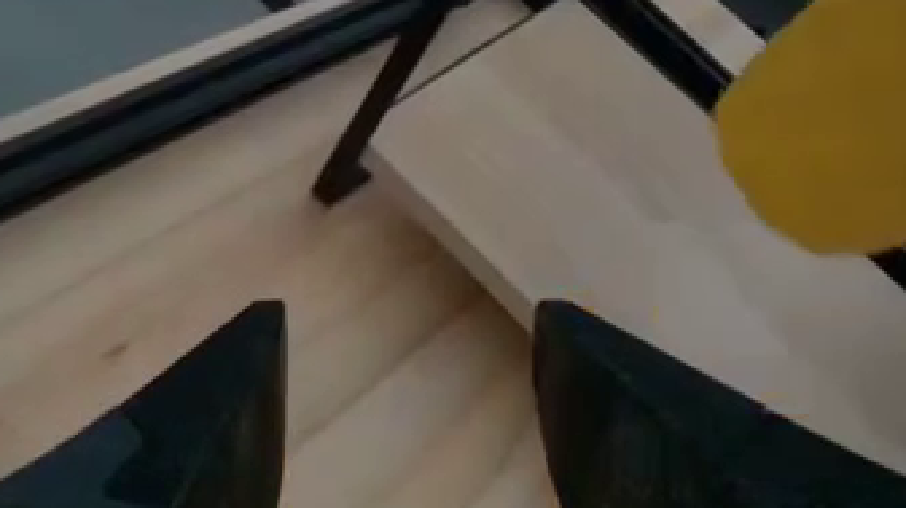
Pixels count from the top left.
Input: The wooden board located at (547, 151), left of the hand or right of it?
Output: Right.
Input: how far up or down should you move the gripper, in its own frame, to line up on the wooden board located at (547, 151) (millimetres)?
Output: Down by 59 mm.
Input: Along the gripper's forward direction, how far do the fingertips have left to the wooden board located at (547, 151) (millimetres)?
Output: 279 mm.
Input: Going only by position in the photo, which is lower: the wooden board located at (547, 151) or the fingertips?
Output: The fingertips.
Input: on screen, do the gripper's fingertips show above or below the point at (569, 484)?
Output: Above.
